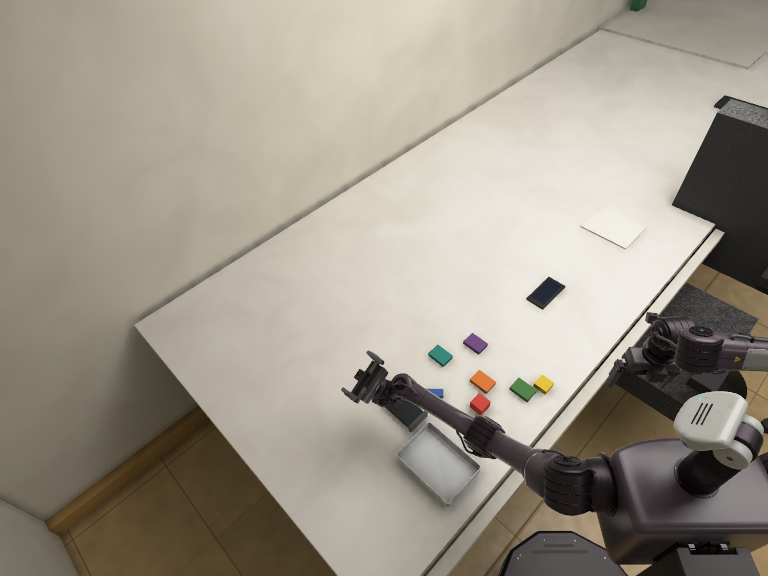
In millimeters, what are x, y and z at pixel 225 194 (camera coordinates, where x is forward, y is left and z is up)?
(2029, 657, 387)

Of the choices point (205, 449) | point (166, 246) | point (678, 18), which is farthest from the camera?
point (678, 18)

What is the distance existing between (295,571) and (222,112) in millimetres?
1932

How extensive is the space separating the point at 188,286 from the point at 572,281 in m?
1.64

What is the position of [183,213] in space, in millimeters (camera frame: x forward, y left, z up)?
(1934, 792, 294)

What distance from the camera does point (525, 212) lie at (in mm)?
2318

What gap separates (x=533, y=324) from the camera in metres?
1.89

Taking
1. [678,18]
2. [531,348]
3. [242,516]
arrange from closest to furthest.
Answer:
[531,348] < [242,516] < [678,18]

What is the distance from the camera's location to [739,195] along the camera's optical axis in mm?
2053

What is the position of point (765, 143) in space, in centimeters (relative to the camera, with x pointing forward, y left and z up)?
(188.0, -146.5, 55.5)

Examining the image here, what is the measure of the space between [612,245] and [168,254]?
6.172ft

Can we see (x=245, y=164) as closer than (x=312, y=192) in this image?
Yes

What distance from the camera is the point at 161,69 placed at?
1.60 m

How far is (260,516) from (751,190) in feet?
8.44

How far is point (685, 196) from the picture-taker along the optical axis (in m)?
2.22

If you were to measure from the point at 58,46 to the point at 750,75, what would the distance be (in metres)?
3.64

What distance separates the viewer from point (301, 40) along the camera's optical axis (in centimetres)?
190.7

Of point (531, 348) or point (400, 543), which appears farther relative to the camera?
point (531, 348)

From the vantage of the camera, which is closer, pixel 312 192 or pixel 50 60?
pixel 50 60

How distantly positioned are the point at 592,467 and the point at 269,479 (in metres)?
0.99

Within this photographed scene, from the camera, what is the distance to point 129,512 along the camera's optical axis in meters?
2.34

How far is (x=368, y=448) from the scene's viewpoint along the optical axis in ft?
5.27

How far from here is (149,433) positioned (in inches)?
96.44
